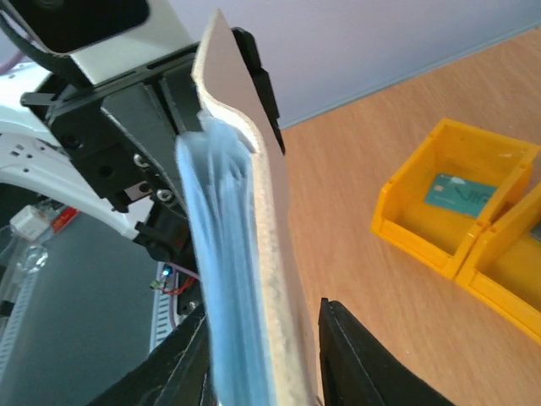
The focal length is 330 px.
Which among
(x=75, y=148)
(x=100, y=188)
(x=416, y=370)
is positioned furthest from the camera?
(x=416, y=370)

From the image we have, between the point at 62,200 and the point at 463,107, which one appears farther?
the point at 463,107

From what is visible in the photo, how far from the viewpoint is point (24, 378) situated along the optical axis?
23.56 inches

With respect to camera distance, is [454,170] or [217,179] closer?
[217,179]

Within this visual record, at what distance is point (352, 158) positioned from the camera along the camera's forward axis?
57.8 cm

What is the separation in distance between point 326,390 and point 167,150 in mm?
90

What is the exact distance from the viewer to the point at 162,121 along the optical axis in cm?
12.5

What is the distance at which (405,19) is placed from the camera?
0.609 meters

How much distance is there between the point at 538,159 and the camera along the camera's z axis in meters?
0.449

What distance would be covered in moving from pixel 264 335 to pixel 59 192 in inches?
17.33

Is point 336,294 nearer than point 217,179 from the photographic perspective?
No

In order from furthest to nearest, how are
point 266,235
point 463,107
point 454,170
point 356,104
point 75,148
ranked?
1. point 356,104
2. point 463,107
3. point 454,170
4. point 75,148
5. point 266,235

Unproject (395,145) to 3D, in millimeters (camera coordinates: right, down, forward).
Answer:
(214, -93, 558)

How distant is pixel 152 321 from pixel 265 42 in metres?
0.532

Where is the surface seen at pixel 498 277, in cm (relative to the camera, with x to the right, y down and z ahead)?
(27.3, 9.0, 38.9)

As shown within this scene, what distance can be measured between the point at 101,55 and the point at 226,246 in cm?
12.1

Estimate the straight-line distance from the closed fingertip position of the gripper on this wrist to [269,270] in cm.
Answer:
3.3

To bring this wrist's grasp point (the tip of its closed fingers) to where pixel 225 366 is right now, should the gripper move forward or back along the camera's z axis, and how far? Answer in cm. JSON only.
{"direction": "back", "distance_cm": 3.0}

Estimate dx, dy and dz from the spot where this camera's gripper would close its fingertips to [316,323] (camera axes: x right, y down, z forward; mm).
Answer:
(65, 132, 353)

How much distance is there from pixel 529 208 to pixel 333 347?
0.386 meters

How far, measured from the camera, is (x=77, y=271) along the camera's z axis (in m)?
0.703

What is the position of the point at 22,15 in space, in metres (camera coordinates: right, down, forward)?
(-0.082, -0.061, 0.109)

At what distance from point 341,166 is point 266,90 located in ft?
1.397

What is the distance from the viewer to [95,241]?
736mm

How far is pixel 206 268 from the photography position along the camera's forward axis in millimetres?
73

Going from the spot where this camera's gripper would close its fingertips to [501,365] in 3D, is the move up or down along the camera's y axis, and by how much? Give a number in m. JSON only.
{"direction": "down", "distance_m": 0.140}

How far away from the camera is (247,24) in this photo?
58.4cm
